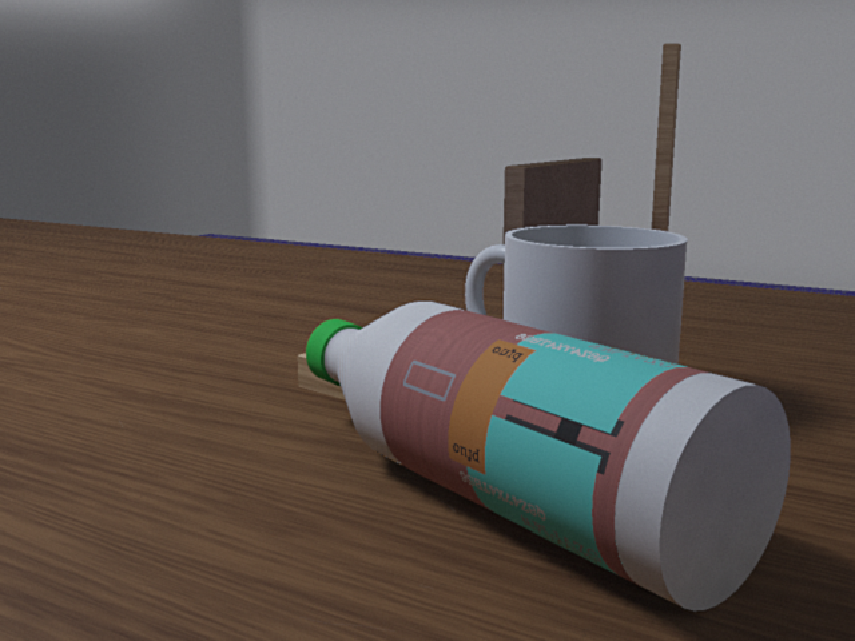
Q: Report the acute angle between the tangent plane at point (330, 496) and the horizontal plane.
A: approximately 0°
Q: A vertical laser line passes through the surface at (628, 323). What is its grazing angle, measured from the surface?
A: approximately 0°
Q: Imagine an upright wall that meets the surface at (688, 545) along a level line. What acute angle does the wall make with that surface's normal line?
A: approximately 90°
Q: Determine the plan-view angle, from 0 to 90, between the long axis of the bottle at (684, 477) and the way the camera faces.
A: approximately 39°
